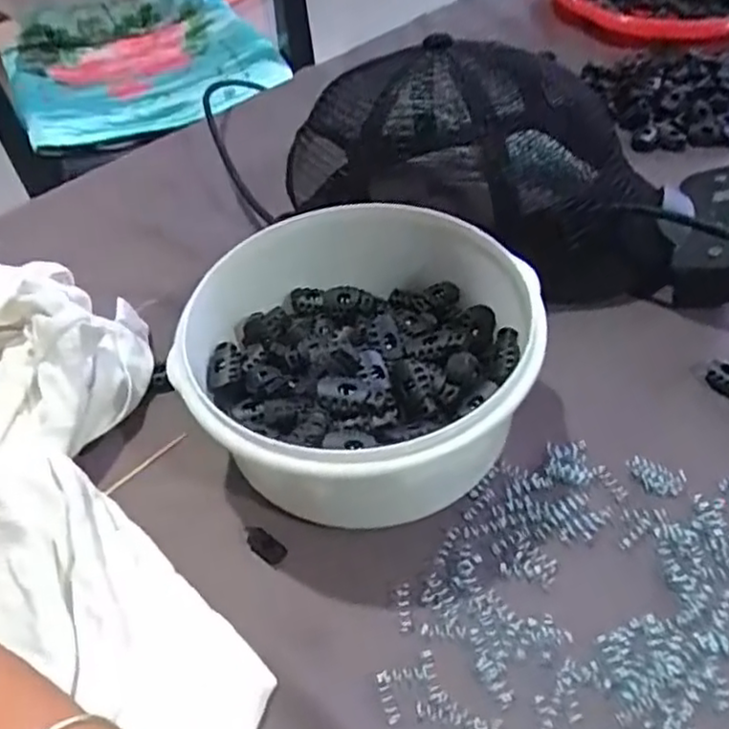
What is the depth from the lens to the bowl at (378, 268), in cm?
33.8
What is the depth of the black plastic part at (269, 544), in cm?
32.2
